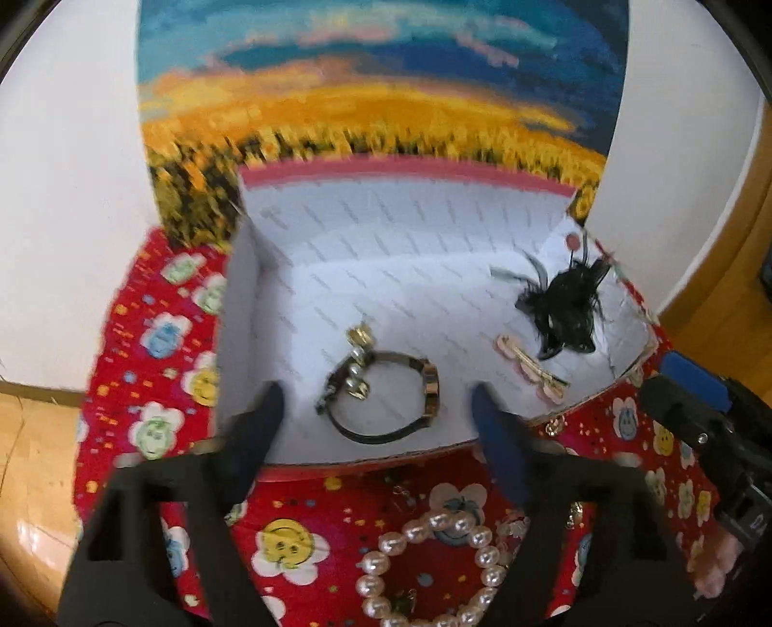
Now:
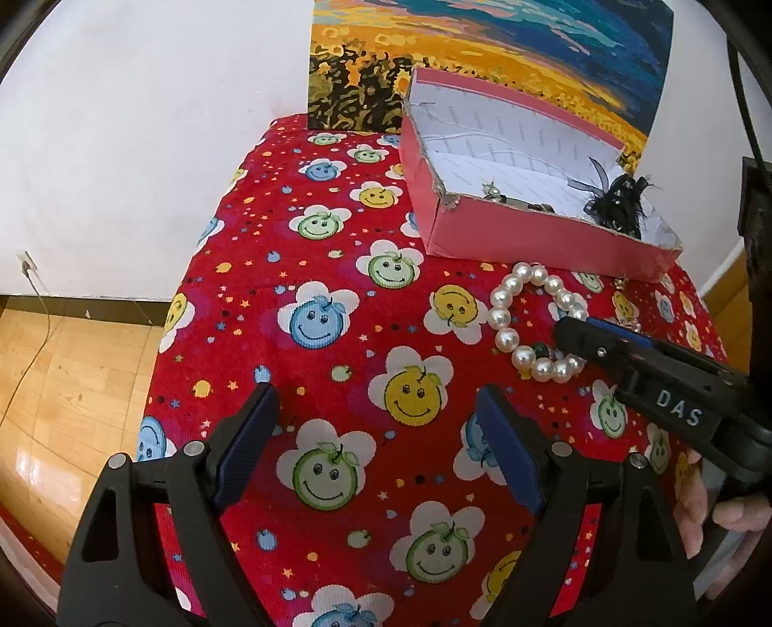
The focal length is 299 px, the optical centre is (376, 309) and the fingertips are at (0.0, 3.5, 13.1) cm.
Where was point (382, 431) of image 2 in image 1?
out of view
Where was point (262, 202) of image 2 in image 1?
[111, 399]
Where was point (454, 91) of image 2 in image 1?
[303, 186]
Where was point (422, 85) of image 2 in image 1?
[257, 191]
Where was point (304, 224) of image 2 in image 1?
[141, 436]
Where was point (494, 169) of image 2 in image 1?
[383, 275]
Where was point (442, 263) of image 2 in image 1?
[273, 489]
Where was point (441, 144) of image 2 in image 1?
[308, 252]
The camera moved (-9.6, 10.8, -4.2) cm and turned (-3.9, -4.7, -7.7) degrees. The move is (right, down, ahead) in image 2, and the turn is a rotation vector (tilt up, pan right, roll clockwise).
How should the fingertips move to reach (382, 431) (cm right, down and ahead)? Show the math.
Match in image 1: out of view, so can't triangulate
Depth by eye ≈ 12.2 cm
Right of the camera ≈ 0.3 cm
Down from the camera ≈ 5.3 cm
From the fingertips = (right, down, depth) − fingertips = (0.3, 5.3, 12.2) − (0.0, 3.5, 13.1) = (0.3, 1.8, -0.9) cm
Between the fingers? maybe
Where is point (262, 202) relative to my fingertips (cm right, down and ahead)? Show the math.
Match in image 1: (111, 399)
Lens distortion: too large to triangulate
Depth by eye ≈ 20.2 cm
Right of the camera ≈ -8.6 cm
Down from the camera ≈ -8.0 cm
From the fingertips = (right, down, depth) − fingertips = (-8.6, -8.0, 20.2) − (0.0, 3.5, 13.1) = (-8.6, -11.5, 7.1) cm
Between the fingers? no
